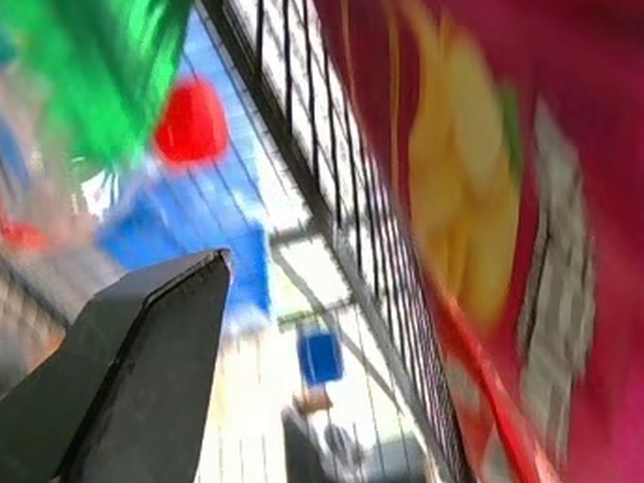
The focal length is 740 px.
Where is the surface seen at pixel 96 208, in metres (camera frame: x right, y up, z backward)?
(-0.075, 0.011, -0.260)

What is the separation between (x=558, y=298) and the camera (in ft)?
0.324

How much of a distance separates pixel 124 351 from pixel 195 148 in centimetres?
17.8

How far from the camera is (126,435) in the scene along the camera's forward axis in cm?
7.3

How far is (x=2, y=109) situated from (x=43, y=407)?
0.193m

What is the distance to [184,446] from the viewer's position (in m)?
0.091

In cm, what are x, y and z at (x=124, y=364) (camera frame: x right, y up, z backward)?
(-1.9, -1.2, -7.4)

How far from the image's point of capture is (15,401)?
2.77 inches

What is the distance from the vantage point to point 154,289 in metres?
0.086

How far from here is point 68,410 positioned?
0.224ft

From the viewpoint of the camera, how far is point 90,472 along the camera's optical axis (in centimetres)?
6.6

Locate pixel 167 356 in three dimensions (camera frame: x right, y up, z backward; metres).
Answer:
(-0.017, -0.013, -0.085)

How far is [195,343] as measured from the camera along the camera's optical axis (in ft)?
0.318

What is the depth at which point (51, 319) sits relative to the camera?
0.412 metres
